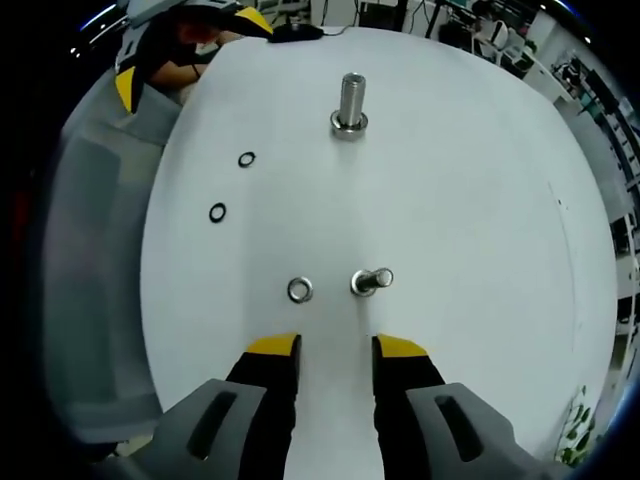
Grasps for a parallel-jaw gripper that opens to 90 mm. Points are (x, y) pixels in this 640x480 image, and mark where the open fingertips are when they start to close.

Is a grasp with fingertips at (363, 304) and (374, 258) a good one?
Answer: Yes

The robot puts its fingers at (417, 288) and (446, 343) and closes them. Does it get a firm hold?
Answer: No

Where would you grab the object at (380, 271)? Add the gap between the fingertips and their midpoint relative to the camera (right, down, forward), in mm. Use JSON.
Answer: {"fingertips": [[351, 294], [394, 272]], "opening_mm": 30, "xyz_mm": [28, 24, 127]}

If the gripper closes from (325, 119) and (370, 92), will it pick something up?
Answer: Yes

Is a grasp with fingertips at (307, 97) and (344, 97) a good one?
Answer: No

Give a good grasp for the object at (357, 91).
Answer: [[328, 104], [375, 107]]

